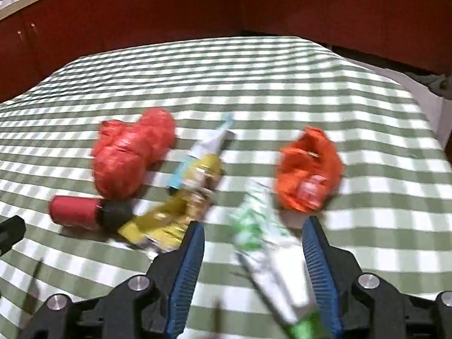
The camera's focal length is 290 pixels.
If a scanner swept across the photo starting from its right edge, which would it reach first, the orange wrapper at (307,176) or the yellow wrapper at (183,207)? the orange wrapper
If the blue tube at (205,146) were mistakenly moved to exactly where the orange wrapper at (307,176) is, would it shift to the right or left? right
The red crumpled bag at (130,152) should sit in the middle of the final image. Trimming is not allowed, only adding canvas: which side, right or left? left
